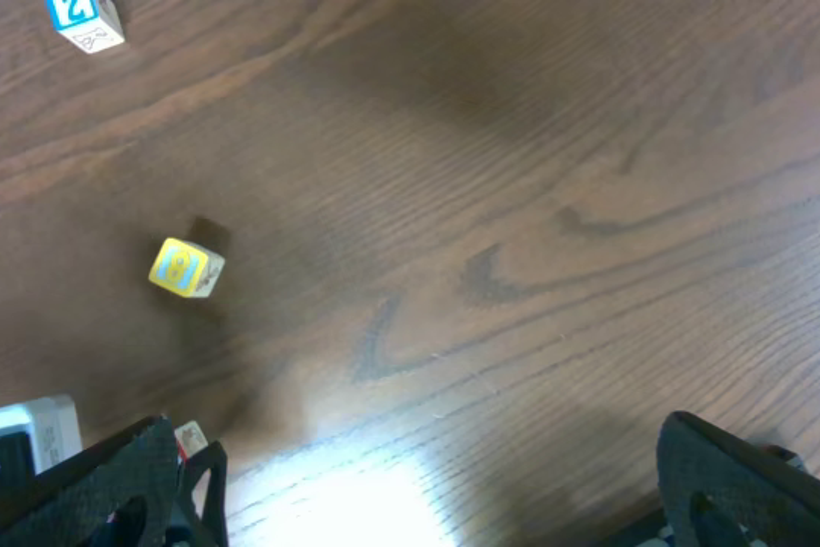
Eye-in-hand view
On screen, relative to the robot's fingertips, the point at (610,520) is lower.
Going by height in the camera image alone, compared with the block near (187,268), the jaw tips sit lower.
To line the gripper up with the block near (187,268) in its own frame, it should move 141 mm to the left and 55 mm down.
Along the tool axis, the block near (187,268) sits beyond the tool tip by 208 mm.
